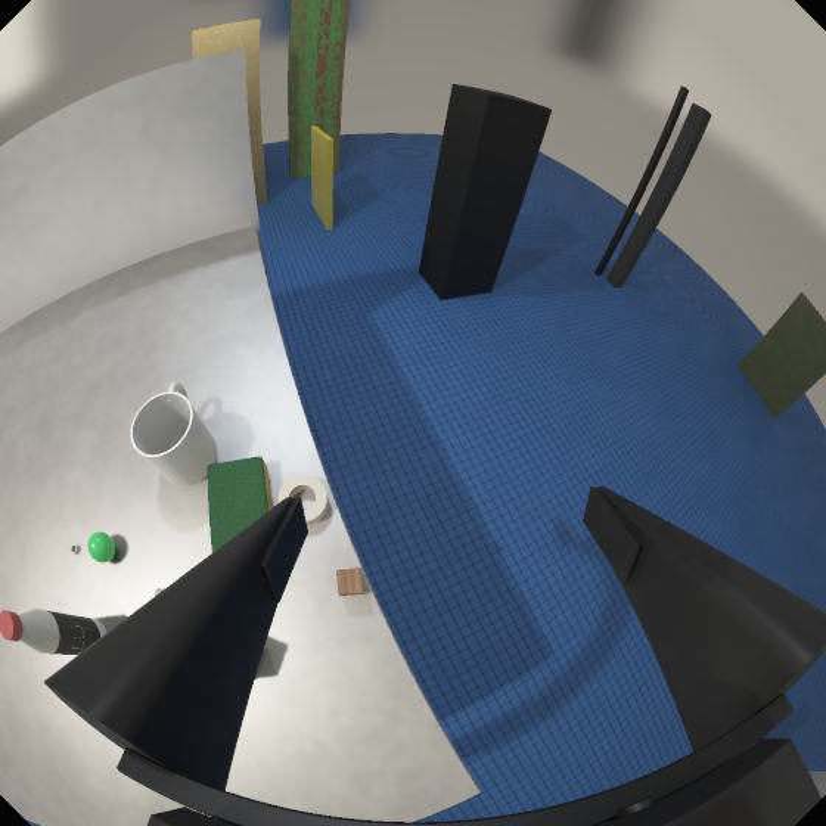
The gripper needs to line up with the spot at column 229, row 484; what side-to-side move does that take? Left 0.228 metres
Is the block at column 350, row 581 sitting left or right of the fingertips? Left
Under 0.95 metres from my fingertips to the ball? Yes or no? Yes
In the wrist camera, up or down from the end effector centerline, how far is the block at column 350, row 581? Down 0.194 metres
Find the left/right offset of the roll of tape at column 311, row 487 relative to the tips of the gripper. Left 0.131 metres
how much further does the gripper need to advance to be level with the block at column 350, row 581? 0.153 metres
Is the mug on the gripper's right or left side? Left
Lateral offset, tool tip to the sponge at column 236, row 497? Left 0.215 metres
